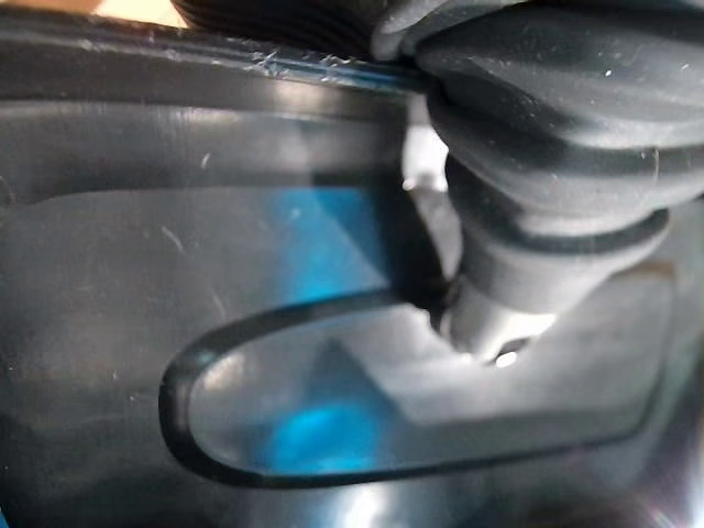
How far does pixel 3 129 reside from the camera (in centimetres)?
4.6

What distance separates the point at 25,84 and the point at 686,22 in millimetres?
89

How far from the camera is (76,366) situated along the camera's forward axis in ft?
0.198

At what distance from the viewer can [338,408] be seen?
89mm

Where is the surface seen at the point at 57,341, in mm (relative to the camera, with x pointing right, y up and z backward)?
(-53, -12, -58)

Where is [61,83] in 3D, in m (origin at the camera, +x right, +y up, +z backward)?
(-0.042, 0.027, -0.046)

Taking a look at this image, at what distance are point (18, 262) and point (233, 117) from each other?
4.2cm

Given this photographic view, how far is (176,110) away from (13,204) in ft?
0.092

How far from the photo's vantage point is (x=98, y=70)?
4.7 centimetres

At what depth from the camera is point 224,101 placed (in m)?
0.055

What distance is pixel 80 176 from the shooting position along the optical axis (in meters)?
0.052

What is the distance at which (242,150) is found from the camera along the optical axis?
0.199ft

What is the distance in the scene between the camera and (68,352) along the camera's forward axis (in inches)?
2.34

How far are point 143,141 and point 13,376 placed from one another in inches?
1.81

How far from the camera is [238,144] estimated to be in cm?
6.0

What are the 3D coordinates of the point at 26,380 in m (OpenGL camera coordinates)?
(-0.058, -0.018, -0.057)
